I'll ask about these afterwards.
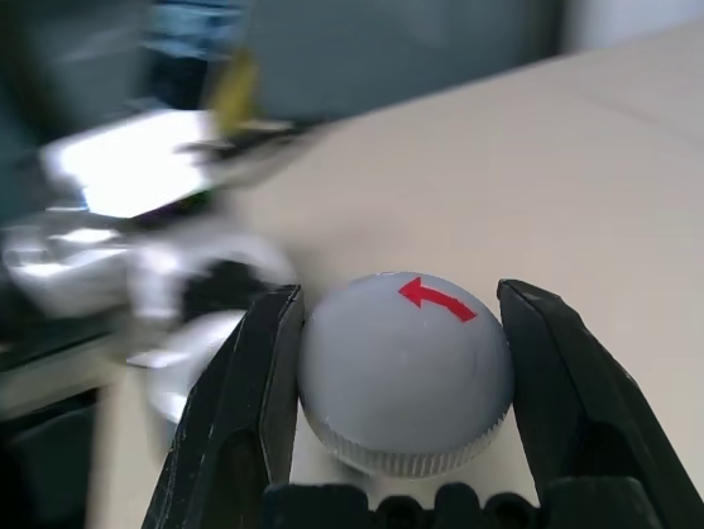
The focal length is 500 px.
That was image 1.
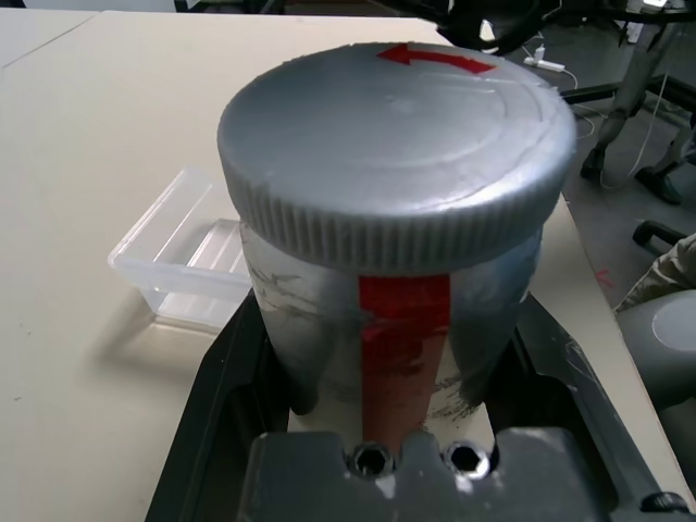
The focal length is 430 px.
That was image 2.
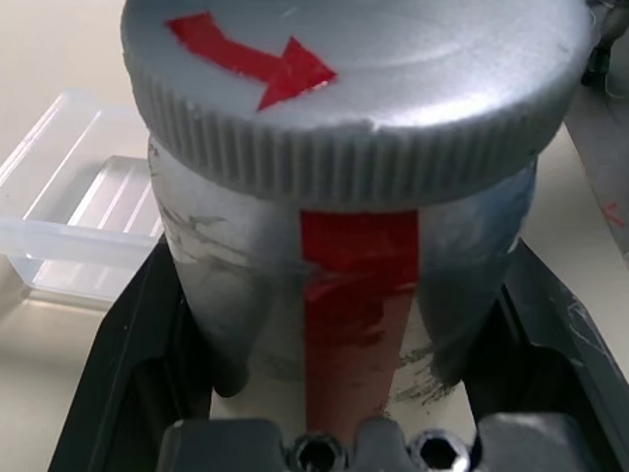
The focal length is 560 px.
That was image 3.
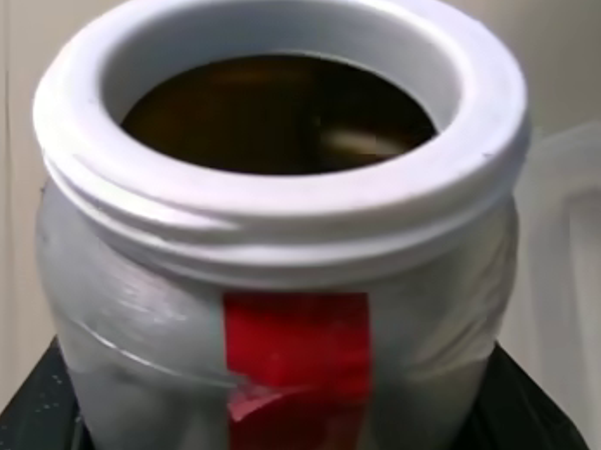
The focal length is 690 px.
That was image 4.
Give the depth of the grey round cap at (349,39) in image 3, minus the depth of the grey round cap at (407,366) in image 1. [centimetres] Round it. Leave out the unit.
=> -4
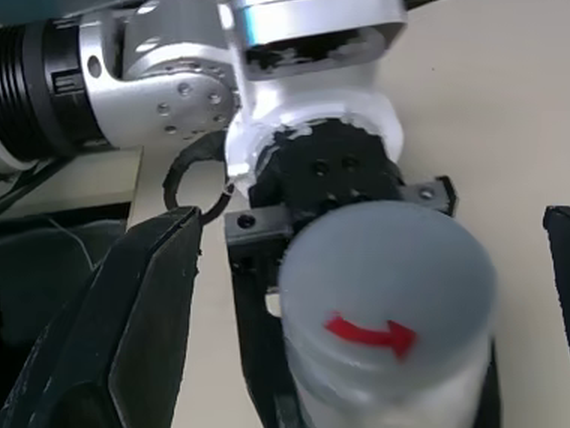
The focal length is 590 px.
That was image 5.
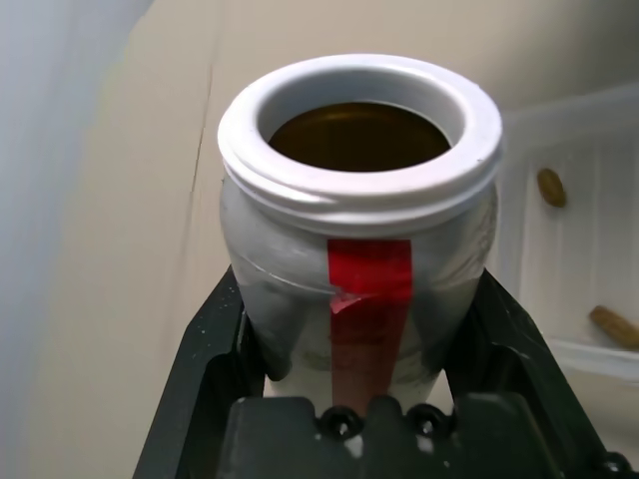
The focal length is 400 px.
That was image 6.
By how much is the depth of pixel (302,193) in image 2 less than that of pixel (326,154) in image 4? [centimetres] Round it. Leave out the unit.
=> 4
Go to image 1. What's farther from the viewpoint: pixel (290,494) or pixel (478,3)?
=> pixel (478,3)
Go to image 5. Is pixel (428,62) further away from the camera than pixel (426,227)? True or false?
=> True.
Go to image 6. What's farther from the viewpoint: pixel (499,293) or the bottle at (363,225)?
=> pixel (499,293)
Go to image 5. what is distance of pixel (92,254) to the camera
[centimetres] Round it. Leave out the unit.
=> 111
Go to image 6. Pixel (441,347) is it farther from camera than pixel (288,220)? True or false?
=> True.
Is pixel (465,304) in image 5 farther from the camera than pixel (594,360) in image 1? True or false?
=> True.
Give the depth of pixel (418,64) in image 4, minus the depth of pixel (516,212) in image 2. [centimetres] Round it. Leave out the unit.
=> 3
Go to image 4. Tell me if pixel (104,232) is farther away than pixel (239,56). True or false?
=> False.
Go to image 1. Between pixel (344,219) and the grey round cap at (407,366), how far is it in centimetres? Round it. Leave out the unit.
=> 42
